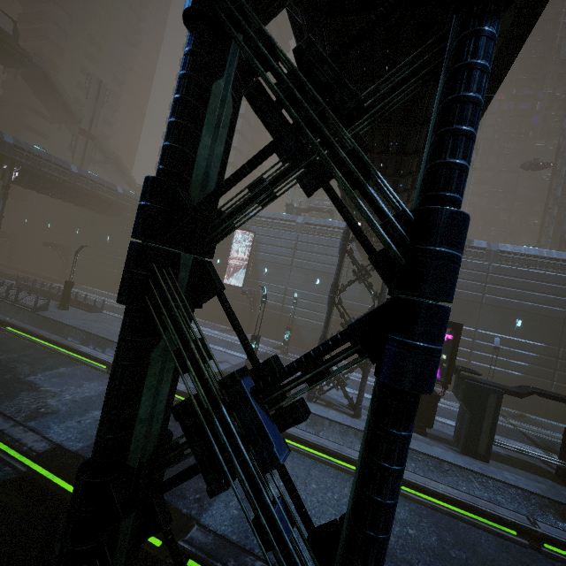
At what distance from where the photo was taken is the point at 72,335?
19.5 metres

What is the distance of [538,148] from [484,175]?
9.58 m

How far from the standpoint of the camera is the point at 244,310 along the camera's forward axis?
105 ft

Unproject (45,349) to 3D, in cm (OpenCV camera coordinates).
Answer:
(-1472, 414, 1755)

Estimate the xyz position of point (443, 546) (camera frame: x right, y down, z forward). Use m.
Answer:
(5.16, 8.45, 9.09)

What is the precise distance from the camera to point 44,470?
827cm

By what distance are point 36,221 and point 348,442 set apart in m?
54.4

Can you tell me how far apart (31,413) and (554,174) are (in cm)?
6477

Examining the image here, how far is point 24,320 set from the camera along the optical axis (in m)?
20.8

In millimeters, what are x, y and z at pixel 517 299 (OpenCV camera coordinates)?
(20146, 1404, 24281)

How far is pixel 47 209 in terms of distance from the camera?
43.2 meters

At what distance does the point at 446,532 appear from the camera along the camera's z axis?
9695 mm

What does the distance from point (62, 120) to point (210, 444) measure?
191 ft

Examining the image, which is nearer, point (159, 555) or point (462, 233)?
point (462, 233)

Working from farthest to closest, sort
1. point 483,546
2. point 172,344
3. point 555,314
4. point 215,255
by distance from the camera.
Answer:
point 215,255, point 555,314, point 483,546, point 172,344

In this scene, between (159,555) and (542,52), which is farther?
(542,52)

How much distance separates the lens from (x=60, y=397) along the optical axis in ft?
41.6

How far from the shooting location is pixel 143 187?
2.81 meters

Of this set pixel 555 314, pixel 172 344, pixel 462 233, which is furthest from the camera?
pixel 555 314

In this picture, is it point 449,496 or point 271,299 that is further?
point 271,299

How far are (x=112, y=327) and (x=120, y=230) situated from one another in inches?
854

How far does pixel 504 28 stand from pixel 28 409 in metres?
18.8

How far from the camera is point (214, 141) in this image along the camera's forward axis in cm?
336
